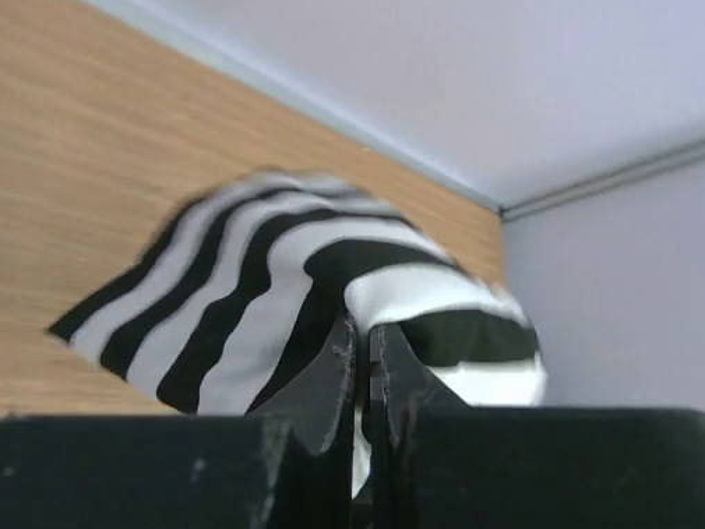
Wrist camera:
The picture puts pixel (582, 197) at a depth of 0.92 m.
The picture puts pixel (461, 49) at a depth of 0.62 m.
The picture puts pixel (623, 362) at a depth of 0.81 m.
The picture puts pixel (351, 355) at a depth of 0.11 m.
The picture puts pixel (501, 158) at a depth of 0.85 m.
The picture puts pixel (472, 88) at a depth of 0.68 m.
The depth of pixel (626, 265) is 0.84 m.
